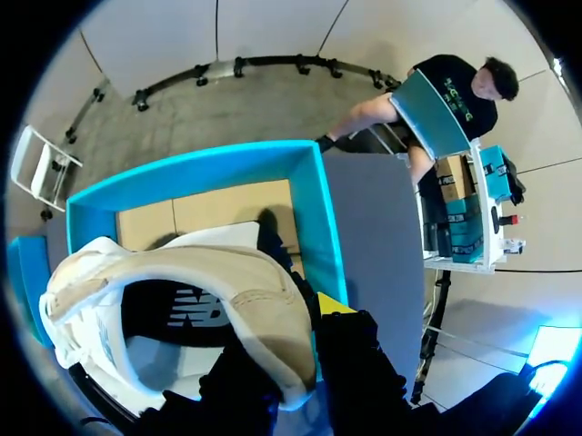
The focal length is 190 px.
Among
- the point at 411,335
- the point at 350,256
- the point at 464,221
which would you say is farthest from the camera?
the point at 464,221

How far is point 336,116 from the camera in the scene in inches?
50.73

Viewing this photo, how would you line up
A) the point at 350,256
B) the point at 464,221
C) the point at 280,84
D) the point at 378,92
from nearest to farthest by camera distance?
the point at 350,256 < the point at 464,221 < the point at 280,84 < the point at 378,92

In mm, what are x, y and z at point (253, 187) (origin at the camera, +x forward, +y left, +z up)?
(315, 86, 61)

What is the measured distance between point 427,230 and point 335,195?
4.084 ft

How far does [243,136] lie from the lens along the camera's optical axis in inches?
42.60

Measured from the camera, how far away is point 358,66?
1.372 m

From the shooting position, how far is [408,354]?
0.404 meters

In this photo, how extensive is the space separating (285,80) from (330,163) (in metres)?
1.320

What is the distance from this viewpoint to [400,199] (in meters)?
0.414

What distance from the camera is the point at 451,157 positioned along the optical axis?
2.975 feet

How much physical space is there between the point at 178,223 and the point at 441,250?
1.504m

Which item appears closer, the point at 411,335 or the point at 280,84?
the point at 411,335

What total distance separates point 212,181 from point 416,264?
48.1cm

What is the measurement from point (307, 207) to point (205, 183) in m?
0.155

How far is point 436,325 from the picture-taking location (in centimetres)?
137.7

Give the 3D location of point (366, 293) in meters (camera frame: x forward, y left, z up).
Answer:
(0.370, -0.133, -0.149)

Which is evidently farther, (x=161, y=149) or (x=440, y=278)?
(x=440, y=278)

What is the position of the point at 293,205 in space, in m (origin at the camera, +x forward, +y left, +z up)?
(0.327, 0.018, 0.030)

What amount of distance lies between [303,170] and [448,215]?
125.1 cm

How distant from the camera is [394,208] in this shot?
40.6 centimetres

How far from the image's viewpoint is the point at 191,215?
282mm

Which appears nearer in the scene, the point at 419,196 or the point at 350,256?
the point at 350,256
